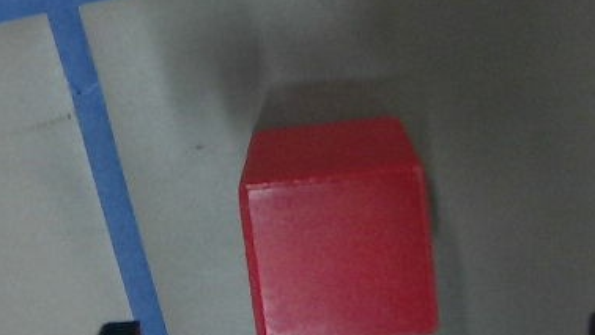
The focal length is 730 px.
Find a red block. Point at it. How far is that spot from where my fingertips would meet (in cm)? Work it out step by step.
Where the fingertips would meet: pixel (359, 333), depth ≈ 16.0 cm
Red block: pixel (332, 194), depth ≈ 18.9 cm
Forward = object depth − fingertip depth = 18.9 − 16.0 = 2.9 cm
Right of the fingertips ≈ -0.5 cm
Down from the fingertips ≈ -2.6 cm
Total distance = √(forward² + right² + down²) = √(2.9² + (-0.5)² + (-2.6)²) = 3.9 cm
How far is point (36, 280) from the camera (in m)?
0.244
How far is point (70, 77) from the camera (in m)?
0.230
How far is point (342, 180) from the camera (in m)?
0.189
